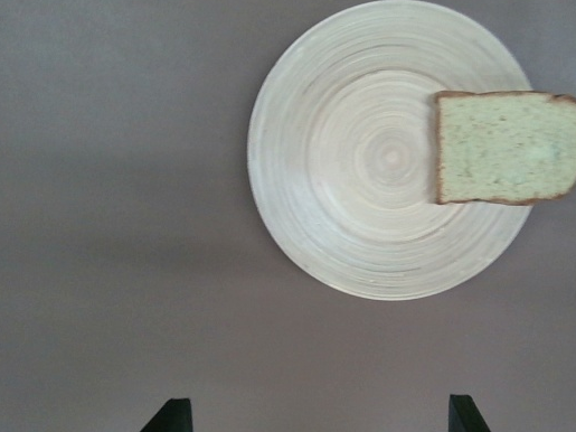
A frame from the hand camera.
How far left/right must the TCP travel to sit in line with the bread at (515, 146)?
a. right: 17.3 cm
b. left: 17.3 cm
a
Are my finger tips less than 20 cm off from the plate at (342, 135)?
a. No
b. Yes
a
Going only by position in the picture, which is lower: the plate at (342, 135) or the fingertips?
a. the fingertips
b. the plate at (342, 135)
a
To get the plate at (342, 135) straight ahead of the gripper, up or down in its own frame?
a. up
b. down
a
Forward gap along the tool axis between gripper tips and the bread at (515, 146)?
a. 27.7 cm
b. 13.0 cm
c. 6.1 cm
a
